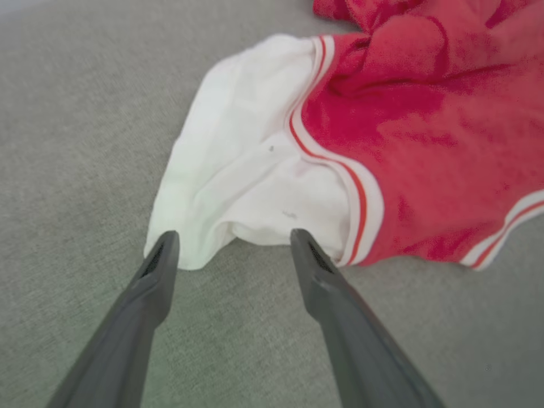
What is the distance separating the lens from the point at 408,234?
0.163 m

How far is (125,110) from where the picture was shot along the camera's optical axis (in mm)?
174

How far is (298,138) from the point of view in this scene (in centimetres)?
16.4

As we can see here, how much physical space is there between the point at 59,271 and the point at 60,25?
202 millimetres

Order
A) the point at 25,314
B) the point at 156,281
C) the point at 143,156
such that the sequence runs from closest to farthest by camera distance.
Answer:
the point at 156,281 < the point at 25,314 < the point at 143,156

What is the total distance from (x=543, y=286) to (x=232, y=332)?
8.28 inches

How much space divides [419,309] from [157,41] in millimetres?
255

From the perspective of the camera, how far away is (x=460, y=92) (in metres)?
0.219

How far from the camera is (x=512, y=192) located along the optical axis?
0.198 metres

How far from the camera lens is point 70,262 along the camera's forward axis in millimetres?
135

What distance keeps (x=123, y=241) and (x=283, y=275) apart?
0.293 feet

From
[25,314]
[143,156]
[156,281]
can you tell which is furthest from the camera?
[143,156]

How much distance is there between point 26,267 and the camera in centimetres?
13.0

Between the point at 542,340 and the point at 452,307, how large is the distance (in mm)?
73

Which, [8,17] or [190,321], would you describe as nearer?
[190,321]

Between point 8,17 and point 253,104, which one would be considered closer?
point 253,104

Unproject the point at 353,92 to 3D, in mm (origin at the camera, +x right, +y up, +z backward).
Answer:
(54, 75, -192)

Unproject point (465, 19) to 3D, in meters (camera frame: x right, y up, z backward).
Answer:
(0.125, 0.119, -0.186)

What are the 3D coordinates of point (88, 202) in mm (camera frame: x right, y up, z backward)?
(-104, 1, -147)

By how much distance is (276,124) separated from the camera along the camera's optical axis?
5.95 inches

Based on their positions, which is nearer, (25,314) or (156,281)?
(156,281)

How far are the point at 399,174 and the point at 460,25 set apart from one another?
0.357 ft

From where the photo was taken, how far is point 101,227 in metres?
0.144
